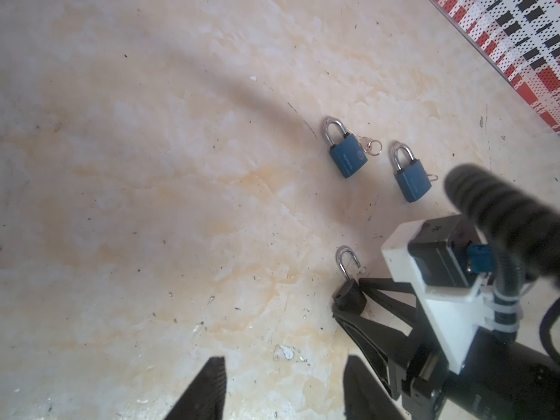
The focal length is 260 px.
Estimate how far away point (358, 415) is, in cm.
7.6
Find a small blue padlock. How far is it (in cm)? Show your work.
Pixel: (411, 177)
Edge pixels: (391, 157), (426, 192)
Size in pixels = sqrt((426 - 391)^2 + (192 - 157)^2) = 49 px
Physical size ≈ 6.2 cm
Distance from the camera = focal length * physical size / size in pixels = 260 * 6.2 / 49 = 32.9 cm
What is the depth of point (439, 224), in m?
0.15
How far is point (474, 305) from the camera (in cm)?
16.0
